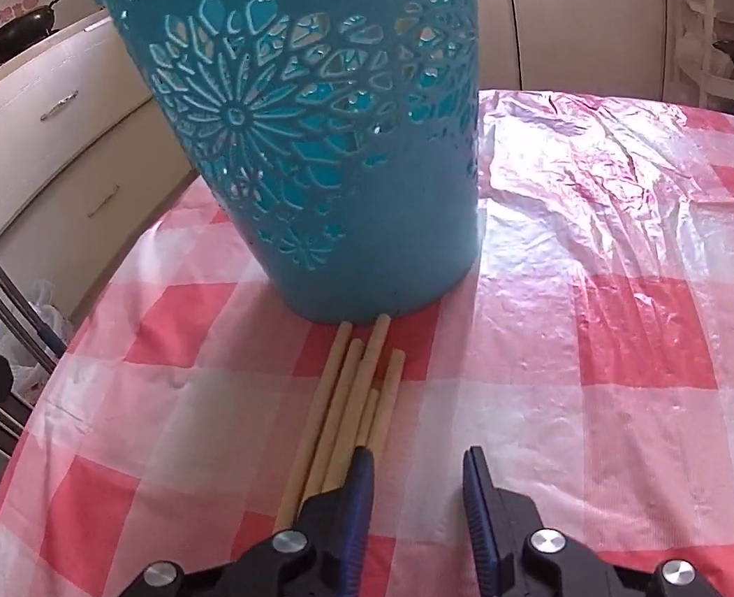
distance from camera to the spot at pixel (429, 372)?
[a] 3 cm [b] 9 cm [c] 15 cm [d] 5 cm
c
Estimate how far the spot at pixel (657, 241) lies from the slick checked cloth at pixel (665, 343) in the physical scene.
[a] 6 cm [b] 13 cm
a
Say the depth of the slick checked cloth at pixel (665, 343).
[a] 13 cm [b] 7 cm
a
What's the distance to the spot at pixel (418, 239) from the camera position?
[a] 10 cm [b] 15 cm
b
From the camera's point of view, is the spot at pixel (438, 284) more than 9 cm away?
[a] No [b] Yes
b
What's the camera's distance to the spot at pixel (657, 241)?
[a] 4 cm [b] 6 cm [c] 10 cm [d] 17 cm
d
